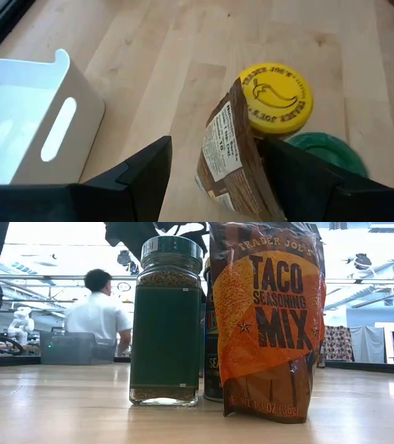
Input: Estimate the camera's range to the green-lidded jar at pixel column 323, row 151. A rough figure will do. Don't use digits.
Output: Ten centimetres
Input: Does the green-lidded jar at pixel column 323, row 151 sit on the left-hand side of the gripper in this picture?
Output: No
